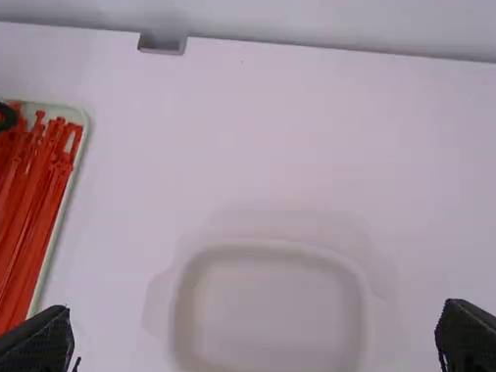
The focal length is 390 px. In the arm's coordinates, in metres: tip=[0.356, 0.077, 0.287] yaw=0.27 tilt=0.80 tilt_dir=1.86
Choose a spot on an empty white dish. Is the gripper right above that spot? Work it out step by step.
Empty white dish: at (273, 310)
Spot straight below the gripper: (264, 323)
Offset right in the image ≈ 0.010 m
Offset up in the image ≈ 0.013 m
Image right, in the arm's axes = (cos(yaw), sin(yaw)) = (cos(0.27), sin(0.27)) = (0.964, 0.267)
Image up, in the arm's axes = (-sin(yaw), cos(yaw)) = (-0.267, 0.964)
Move = offset right × image right + offset up × image up = 0.010 × (0.964, 0.267) + 0.013 × (-0.267, 0.964) = (0.006, 0.015) m
New position = tip + move = (0.356, 0.077) + (0.006, 0.015) = (0.362, 0.092) m
Length of the move = √(0.006² + 0.015²) = 0.016 m
Lined up (within 0.02 m)? 0.016 < 0.02, so yes
